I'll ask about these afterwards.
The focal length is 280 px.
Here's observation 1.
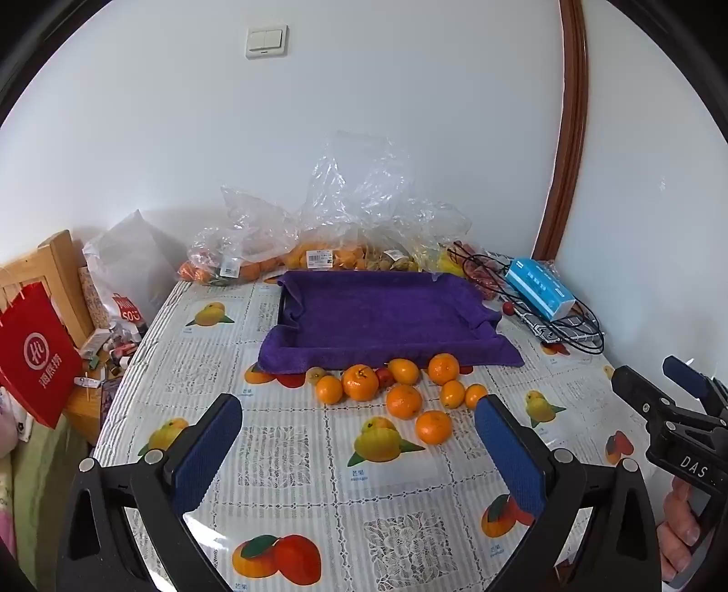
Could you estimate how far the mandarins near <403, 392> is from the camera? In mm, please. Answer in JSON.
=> {"estimate_mm": 309}
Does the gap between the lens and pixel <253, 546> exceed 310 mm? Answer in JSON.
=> {"estimate": false}
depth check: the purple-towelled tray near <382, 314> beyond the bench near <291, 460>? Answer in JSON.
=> {"estimate": true}
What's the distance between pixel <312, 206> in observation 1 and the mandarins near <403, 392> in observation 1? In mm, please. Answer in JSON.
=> {"estimate_mm": 339}
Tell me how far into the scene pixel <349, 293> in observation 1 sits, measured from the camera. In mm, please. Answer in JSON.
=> {"estimate_mm": 512}
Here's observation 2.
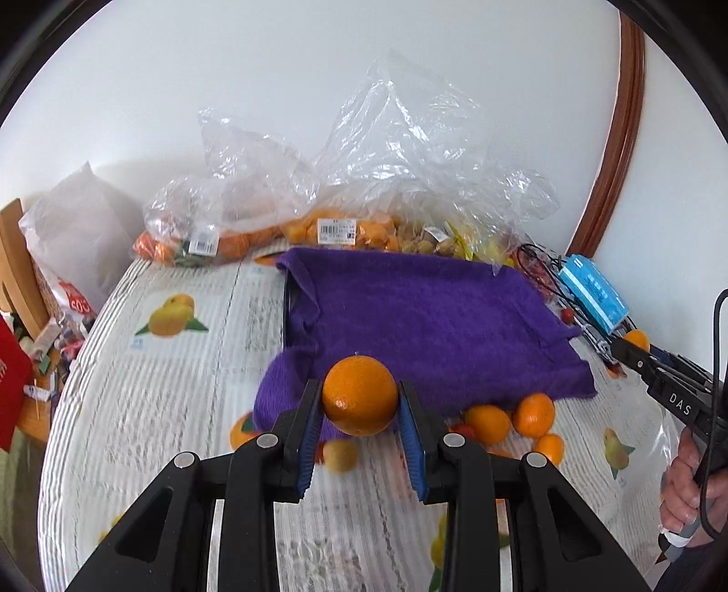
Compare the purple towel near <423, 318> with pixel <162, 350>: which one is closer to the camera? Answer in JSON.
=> {"estimate": "pixel <162, 350>"}
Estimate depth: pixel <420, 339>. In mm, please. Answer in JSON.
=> {"estimate_mm": 287}
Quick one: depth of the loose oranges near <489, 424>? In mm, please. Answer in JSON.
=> {"estimate_mm": 199}
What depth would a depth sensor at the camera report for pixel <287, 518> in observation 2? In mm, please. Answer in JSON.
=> {"estimate_mm": 146}
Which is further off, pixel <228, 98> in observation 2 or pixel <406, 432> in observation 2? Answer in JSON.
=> {"estimate": "pixel <228, 98> in observation 2"}
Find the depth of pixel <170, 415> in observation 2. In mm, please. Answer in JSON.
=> {"estimate_mm": 178}
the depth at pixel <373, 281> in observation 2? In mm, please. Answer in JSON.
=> {"estimate_mm": 347}
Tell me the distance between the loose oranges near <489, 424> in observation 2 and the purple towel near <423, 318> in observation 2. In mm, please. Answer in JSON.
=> {"estimate_mm": 145}
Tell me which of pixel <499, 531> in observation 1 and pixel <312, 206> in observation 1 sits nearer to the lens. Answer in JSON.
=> {"estimate": "pixel <499, 531> in observation 1"}
